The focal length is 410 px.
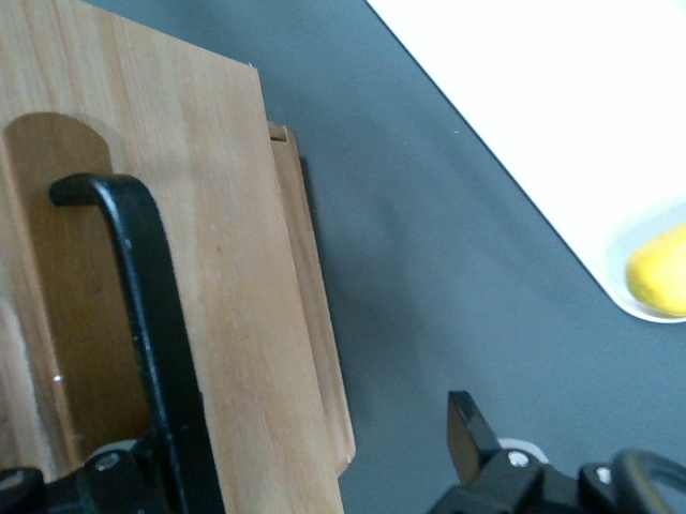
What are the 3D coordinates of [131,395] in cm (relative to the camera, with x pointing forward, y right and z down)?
(14.0, -7.4, 4.7)

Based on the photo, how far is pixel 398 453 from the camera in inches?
16.07

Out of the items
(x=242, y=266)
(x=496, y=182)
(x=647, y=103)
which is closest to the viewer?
(x=242, y=266)

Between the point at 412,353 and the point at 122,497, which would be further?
the point at 412,353

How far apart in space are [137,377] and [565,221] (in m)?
0.288

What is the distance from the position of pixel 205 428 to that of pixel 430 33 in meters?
0.324

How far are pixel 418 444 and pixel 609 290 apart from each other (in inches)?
8.76

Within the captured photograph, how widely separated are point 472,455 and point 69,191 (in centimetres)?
13.7

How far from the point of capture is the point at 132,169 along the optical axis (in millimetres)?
157

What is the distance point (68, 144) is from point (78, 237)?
0.106ft

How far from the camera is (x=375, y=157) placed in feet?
1.206

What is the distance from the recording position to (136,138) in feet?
0.527

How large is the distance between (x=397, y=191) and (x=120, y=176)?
0.273 meters

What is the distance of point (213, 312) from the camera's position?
17.7 centimetres

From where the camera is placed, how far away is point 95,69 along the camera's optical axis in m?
0.151

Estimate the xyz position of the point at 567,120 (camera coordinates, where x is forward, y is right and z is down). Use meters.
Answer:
(0.290, 0.155, -0.097)

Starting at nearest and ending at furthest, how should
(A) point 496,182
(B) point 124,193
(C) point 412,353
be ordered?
(B) point 124,193, (A) point 496,182, (C) point 412,353

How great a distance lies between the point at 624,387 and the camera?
0.301 m

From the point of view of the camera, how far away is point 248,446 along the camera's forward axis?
0.179m

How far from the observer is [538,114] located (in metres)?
0.297

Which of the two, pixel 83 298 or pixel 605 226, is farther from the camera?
pixel 605 226

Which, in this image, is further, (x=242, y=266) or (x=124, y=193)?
(x=242, y=266)

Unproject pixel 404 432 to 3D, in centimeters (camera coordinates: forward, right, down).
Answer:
(40.1, 5.5, 17.0)
